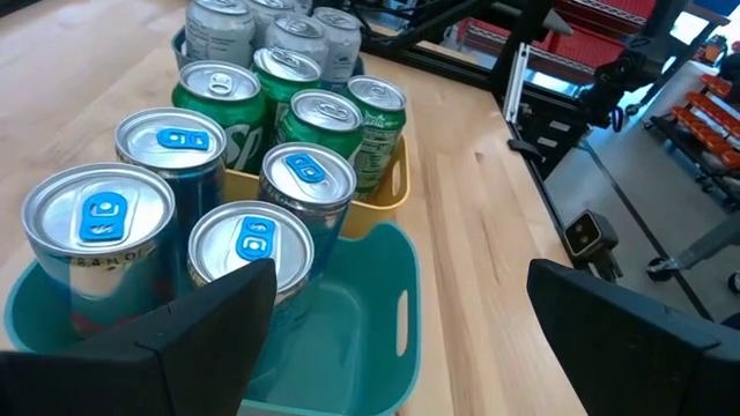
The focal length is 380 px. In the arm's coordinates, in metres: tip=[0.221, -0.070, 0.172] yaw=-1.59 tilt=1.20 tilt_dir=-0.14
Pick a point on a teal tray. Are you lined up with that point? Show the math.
Teal tray: at (337, 336)
Going straight down, the gripper lands: below the image
Offset right in the image ≈ 0.017 m
Offset up in the image ≈ 0.083 m
Image right, in the arm's axes = (cos(yaw), sin(yaw)) = (cos(-1.59), sin(-1.59)) = (-0.019, -1.000)
Image up, in the arm's axes = (-sin(yaw), cos(yaw)) = (1.000, -0.019)
Move = offset right * image right + offset up * image up = 0.017 * (-0.019, -1.000) + 0.083 * (1.000, -0.019) = (0.083, -0.019) m
New position = tip + move = (0.221, -0.070) + (0.083, -0.019) = (0.304, -0.089) m
Length of the move = sqrt(0.083^2 + (-0.019)^2) = 0.085 m
Lined up (within 0.02 m)? 0.085 >= 0.02, so no
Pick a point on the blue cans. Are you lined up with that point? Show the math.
Blue cans: at (249, 245)
Going straight down, the gripper lands: below the image
Offset right in the image ≈ -0.052 m
Offset up in the image ≈ 0.045 m
Image right, in the arm's axes = (cos(yaw), sin(yaw)) = (cos(-1.59), sin(-1.59)) = (-0.019, -1.000)
Image up, in the arm's axes = (-sin(yaw), cos(yaw)) = (1.000, -0.019)
Move = offset right * image right + offset up * image up = -0.052 * (-0.019, -1.000) + 0.045 * (1.000, -0.019) = (0.046, 0.051) m
New position = tip + move = (0.221, -0.070) + (0.046, 0.051) = (0.267, -0.019) m
Length of the move = sqrt(0.046^2 + 0.051^2) = 0.069 m
Lined up (within 0.02 m)? 0.069 >= 0.02, so no
